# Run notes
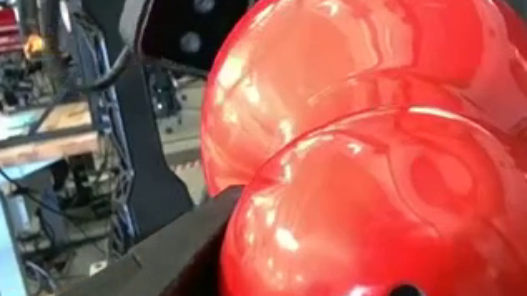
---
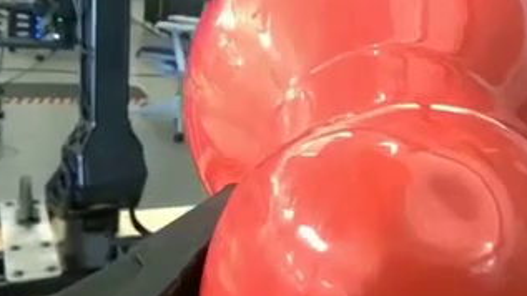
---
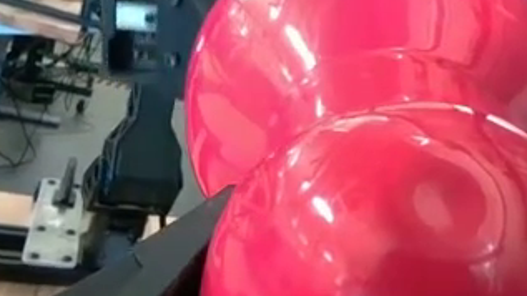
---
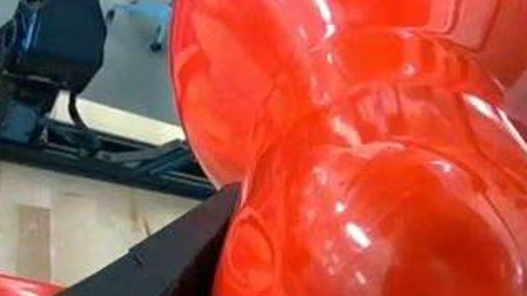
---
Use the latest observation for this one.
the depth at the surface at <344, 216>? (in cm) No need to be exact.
6
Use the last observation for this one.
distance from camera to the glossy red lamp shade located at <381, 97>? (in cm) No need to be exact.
8
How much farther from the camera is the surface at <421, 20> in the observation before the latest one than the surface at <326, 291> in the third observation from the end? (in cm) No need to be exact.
3
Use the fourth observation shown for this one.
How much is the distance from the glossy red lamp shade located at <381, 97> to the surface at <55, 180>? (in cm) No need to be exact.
56
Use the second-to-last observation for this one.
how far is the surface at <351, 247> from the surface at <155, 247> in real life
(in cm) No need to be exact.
3
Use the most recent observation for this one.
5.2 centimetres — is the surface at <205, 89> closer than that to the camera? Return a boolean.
false
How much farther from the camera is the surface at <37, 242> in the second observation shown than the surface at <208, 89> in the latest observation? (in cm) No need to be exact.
54
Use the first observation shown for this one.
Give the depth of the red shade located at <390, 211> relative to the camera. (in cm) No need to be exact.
7
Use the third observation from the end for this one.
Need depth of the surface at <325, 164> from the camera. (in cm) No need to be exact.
7
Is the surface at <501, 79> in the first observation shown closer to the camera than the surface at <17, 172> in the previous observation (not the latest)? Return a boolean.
true
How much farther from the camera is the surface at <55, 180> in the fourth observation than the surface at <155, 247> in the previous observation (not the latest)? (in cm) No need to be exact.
51
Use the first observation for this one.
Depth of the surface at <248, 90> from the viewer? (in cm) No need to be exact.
11
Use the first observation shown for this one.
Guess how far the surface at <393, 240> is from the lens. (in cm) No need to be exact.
7
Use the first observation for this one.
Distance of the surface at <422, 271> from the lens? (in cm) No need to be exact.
6
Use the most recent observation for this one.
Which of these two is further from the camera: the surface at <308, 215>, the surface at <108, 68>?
surface at <108, 68>
